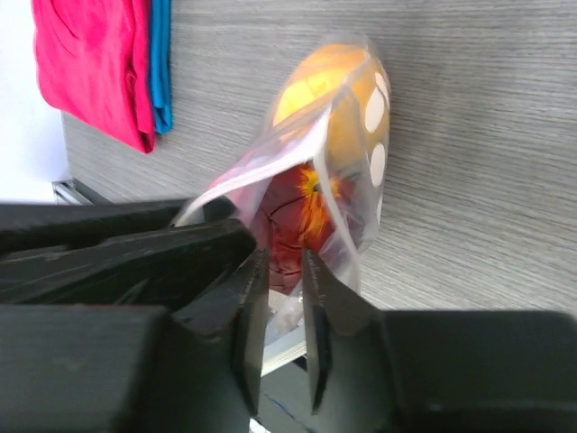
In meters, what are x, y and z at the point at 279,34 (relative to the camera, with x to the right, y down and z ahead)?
(-0.007, -0.124, 0.241)

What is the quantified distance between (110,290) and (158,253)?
0.047 ft

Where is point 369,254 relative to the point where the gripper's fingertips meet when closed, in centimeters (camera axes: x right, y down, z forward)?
(5.6, 0.8, 8.9)

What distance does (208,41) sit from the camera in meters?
0.287

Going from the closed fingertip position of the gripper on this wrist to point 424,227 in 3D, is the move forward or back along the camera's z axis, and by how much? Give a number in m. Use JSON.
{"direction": "forward", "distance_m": 0.059}

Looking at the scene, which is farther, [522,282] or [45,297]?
[522,282]

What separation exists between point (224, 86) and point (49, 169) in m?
0.487

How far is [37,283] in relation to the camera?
7.8 centimetres

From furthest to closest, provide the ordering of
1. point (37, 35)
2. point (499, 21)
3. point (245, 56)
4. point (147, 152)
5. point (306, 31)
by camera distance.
1. point (37, 35)
2. point (147, 152)
3. point (245, 56)
4. point (306, 31)
5. point (499, 21)

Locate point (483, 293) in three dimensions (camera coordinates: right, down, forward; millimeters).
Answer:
(108, 43, 195)

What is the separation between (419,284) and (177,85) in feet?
0.890

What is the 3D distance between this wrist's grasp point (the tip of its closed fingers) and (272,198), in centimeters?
2.6

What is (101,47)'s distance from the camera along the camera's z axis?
0.332 metres

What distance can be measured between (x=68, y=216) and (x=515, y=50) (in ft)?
0.632

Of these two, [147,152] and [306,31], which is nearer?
[306,31]

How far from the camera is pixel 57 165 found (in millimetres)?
610

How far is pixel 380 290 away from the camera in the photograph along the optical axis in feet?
0.783

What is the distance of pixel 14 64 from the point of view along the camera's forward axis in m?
0.519

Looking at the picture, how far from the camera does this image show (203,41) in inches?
11.47

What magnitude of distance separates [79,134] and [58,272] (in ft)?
1.653

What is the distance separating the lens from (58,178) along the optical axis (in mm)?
622

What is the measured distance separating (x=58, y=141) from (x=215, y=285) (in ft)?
1.959

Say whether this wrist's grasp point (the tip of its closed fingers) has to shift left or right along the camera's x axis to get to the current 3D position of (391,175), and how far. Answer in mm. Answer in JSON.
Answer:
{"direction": "right", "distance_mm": 64}

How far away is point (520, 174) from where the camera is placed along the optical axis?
17.0 centimetres

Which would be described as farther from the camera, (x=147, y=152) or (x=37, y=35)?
(x=37, y=35)

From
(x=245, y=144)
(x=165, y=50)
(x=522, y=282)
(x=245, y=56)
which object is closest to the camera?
(x=522, y=282)

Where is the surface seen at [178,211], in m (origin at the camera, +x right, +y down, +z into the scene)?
(-0.037, -0.002, 0.117)
